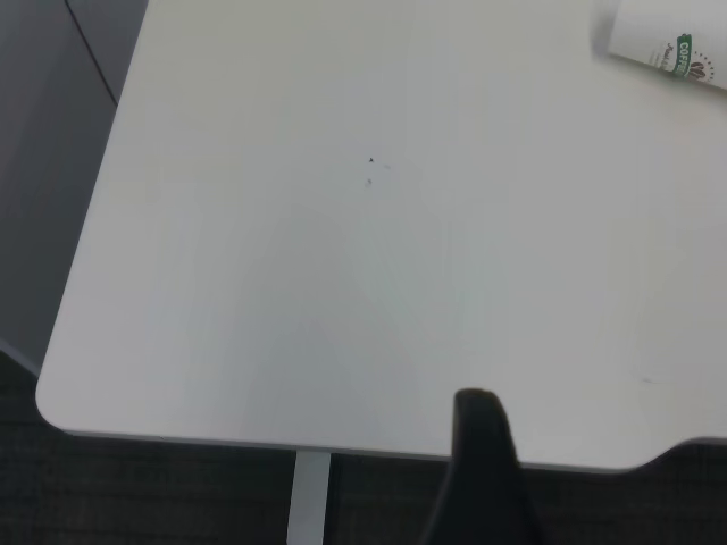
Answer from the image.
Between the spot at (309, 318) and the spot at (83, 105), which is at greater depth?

spot at (83, 105)

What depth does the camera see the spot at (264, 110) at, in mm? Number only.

591

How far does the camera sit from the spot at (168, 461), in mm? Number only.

1325

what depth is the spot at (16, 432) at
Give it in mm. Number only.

1357

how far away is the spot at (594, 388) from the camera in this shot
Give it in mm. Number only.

483

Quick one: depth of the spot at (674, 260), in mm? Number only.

523

